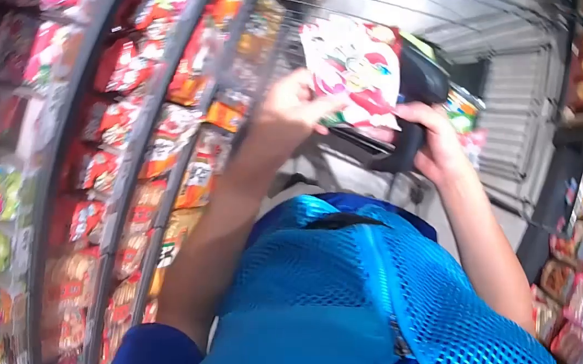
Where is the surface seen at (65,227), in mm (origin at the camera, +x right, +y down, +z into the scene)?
(-459, 98, 566)

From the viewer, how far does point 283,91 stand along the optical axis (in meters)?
0.361

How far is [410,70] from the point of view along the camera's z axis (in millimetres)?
357

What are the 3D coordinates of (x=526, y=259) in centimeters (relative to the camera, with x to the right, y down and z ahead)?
(110.9, 37.3, 127.1)

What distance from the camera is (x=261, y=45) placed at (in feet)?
3.724

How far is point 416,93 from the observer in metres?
0.367

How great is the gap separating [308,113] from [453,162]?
180 millimetres

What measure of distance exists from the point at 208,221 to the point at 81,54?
303 mm

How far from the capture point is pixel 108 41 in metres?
0.496

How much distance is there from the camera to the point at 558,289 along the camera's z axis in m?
1.030

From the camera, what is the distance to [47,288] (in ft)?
1.807

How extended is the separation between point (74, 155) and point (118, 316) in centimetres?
59.4

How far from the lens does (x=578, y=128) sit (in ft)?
3.551

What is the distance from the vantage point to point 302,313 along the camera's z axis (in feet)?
0.829

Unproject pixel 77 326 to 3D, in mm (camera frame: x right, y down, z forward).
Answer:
(-545, 380, 677)

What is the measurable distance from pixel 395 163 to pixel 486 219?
5.53 inches
